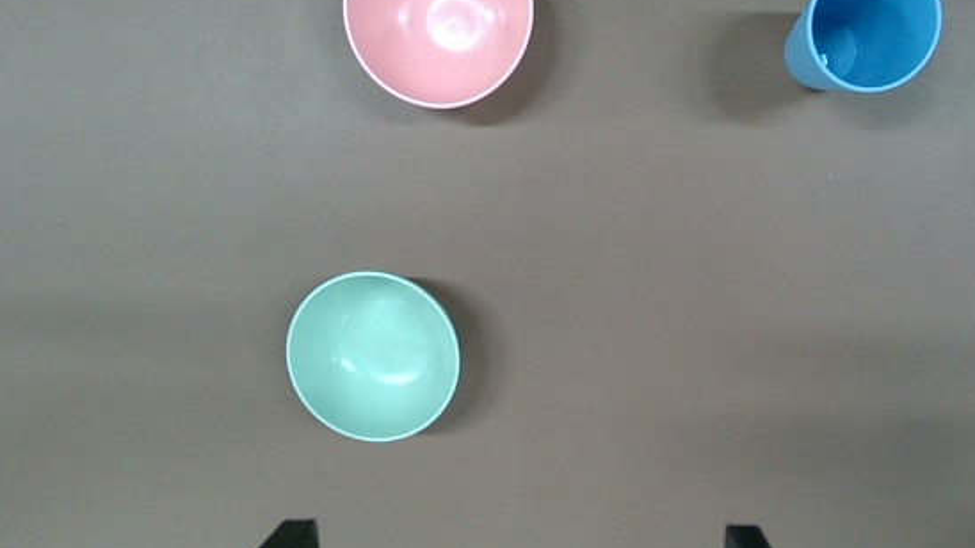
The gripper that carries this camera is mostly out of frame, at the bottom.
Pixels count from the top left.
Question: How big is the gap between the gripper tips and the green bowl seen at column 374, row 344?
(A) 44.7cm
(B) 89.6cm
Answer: (A) 44.7cm

